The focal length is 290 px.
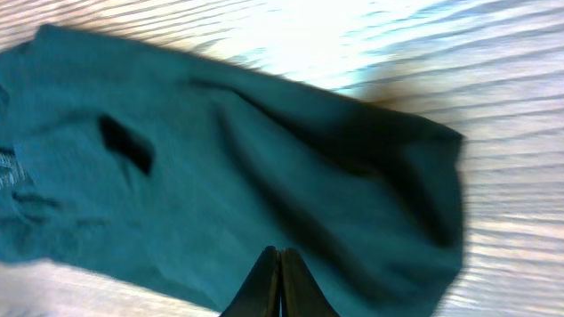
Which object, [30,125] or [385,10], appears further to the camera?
[30,125]

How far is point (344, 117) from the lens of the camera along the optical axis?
0.174 meters

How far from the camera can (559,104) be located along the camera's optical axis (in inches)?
5.63

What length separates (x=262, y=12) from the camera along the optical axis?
16.7 cm

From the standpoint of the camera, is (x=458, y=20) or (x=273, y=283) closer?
(x=273, y=283)

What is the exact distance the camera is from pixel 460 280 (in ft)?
0.626

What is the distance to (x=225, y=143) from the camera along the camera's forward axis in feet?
0.646

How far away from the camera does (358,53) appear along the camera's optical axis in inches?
6.32

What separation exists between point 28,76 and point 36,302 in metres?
0.307

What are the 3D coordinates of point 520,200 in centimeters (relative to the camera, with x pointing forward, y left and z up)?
(16.3, -13.6, -2.4)

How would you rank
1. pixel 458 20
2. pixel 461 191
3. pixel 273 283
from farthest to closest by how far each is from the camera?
1. pixel 461 191
2. pixel 458 20
3. pixel 273 283

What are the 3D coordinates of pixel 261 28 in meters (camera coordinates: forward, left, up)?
(0.170, 0.012, 0.077)

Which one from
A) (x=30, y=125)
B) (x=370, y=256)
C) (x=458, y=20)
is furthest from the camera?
(x=30, y=125)

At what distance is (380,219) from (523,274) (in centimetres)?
9.3

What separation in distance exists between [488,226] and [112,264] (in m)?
0.321

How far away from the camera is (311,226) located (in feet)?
0.654

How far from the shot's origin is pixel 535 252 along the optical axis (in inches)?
6.73

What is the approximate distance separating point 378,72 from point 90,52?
204mm

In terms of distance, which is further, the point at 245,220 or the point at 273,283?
the point at 245,220

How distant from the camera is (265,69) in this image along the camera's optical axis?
0.178 meters

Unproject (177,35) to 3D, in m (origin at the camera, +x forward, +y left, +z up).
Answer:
(0.187, 0.068, 0.081)

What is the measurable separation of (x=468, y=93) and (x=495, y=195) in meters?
0.062
